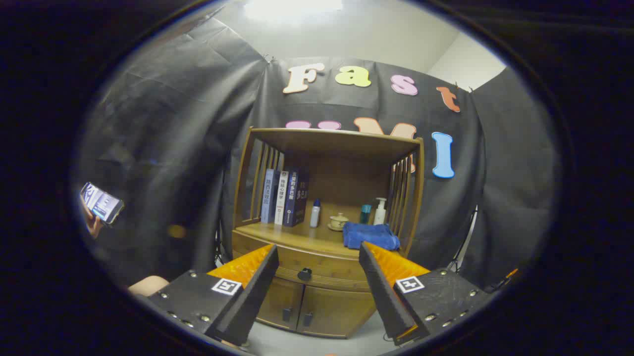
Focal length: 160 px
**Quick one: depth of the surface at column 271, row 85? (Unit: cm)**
87.6 cm

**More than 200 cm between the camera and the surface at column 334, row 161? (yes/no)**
no

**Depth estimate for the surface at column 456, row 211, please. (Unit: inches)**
26.3 in

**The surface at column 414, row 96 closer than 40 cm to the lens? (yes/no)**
no

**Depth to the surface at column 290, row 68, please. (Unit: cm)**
86.3 cm

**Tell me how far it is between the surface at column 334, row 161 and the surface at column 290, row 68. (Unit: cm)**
88.4 cm

